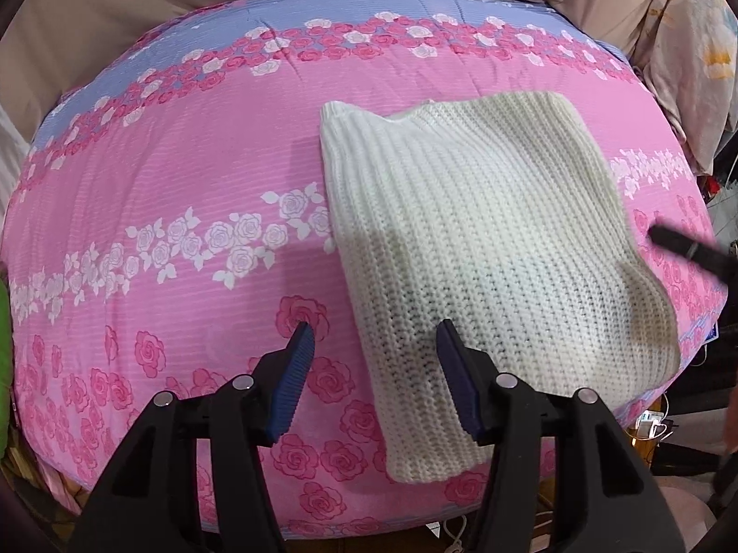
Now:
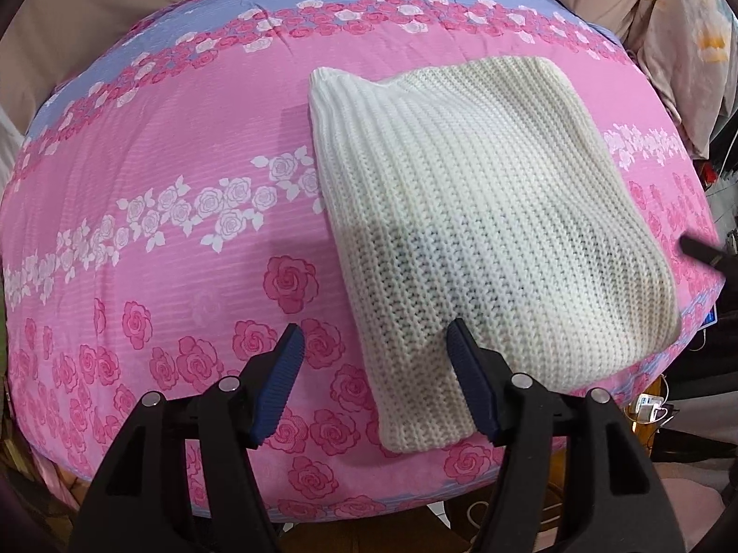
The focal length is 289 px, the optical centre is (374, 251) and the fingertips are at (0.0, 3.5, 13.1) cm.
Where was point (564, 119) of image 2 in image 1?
[576, 159]
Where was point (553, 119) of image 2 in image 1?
[564, 161]
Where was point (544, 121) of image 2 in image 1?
[556, 164]
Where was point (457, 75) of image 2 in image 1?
[469, 112]
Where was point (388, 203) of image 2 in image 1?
[399, 250]
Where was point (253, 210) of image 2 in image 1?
[264, 247]
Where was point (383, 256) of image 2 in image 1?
[394, 301]
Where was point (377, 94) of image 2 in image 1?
[390, 133]
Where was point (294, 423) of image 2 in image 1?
[306, 452]
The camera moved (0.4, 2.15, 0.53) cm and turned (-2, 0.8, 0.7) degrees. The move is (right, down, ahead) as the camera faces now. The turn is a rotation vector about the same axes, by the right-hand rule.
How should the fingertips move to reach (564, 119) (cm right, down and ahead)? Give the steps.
In image 1: (576, 159)
Lens distortion: too large to triangulate
Depth by eye ≈ 15.9 cm
Right of the camera ≈ 13.8 cm
Down from the camera ≈ -9.6 cm
From the fingertips = (right, down, depth) − fingertips = (13.8, -9.6, 15.9) − (0.0, 3.5, 13.1) = (13.8, -13.1, 2.8) cm
Between the fingers? no
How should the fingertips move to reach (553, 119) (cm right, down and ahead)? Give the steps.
In image 1: (564, 161)
Lens distortion: too large to triangulate
Depth by eye ≈ 16.3 cm
Right of the camera ≈ 12.9 cm
Down from the camera ≈ -9.5 cm
From the fingertips = (right, down, depth) − fingertips = (12.9, -9.5, 16.3) − (0.0, 3.5, 13.1) = (12.9, -13.0, 3.2) cm
Between the fingers? no
